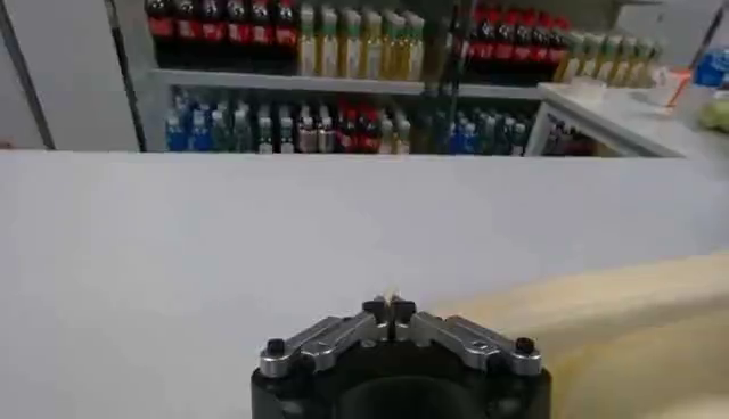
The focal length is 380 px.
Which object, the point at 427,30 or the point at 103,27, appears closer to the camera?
the point at 427,30

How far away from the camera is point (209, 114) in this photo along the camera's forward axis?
127.5 cm

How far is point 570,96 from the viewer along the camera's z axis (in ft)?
3.667

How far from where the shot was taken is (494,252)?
41.7 cm

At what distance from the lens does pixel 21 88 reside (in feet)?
5.319

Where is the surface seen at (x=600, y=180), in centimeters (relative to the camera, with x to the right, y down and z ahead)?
(38.3, -5.5, 60.8)

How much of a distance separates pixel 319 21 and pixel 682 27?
4.490 ft

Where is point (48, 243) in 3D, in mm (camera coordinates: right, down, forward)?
(-302, 27, 354)

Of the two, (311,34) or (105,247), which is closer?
(105,247)

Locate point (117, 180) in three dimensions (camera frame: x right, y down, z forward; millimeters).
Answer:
(-307, -42, 462)

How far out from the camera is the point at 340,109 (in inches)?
54.77

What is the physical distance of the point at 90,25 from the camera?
5.118ft

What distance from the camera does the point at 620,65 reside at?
4.748 ft

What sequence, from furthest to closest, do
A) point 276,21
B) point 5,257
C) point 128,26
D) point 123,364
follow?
point 276,21 > point 128,26 > point 5,257 > point 123,364

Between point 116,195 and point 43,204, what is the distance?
0.222 feet

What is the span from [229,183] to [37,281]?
218 mm

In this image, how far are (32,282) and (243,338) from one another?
190 mm

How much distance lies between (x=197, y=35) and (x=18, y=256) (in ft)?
3.237

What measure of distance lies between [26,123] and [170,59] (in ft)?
3.530

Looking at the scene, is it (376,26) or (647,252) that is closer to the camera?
(647,252)

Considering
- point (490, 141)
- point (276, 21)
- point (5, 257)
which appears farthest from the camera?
point (490, 141)

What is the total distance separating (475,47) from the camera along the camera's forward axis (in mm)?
1301

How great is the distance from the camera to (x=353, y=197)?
48.3cm
